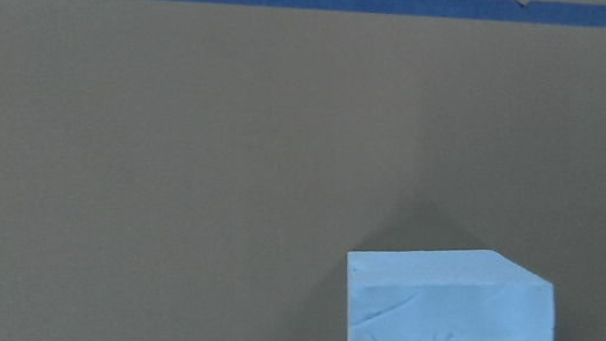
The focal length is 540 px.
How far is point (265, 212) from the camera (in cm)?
21.7
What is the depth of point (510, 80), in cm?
22.6
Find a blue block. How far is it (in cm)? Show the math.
Position in the image: (444, 320)
Edge pixels: (348, 321), (553, 321)
Span in the image = 553 - 348 = 205 px
Physical span ≈ 6.0 cm
Depth = focal length × physical span / span in the image = 540 × 6.0 / 205 = 15.8 cm
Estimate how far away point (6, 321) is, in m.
0.209
